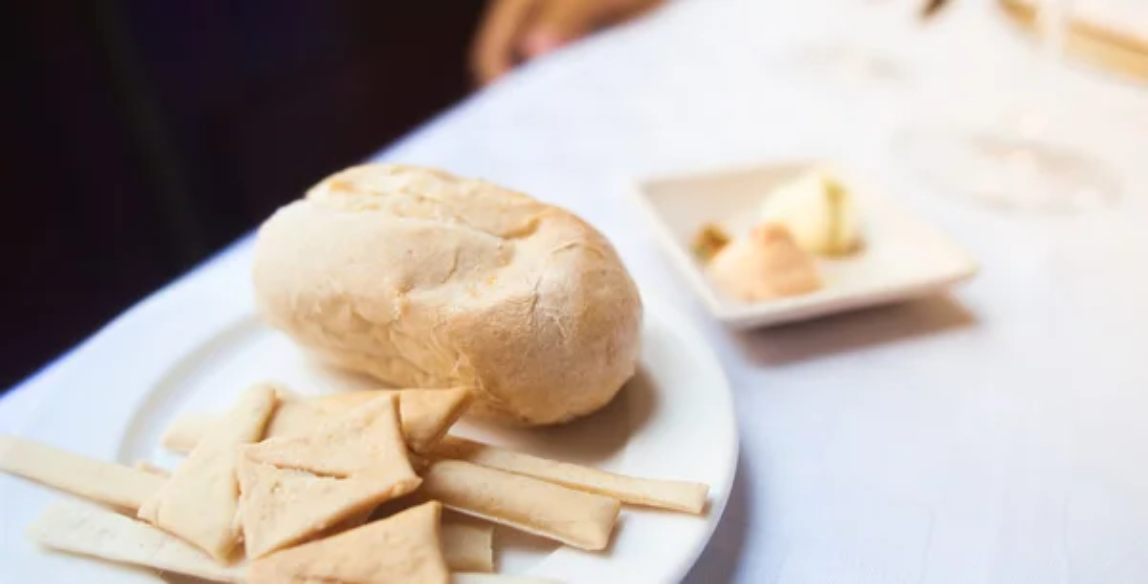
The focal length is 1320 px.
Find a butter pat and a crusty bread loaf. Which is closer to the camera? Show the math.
Butter pat: at (816, 213), depth ≈ 45.6 cm
Crusty bread loaf: at (450, 292), depth ≈ 34.1 cm
Depths: 34.1 < 45.6
Answer: crusty bread loaf
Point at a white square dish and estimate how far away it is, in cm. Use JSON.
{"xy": [846, 280], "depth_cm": 44.6}
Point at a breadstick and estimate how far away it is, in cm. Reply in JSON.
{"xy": [580, 477], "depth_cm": 32.1}
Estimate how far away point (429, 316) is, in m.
0.338
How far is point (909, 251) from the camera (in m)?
0.451
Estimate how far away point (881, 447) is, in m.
0.367
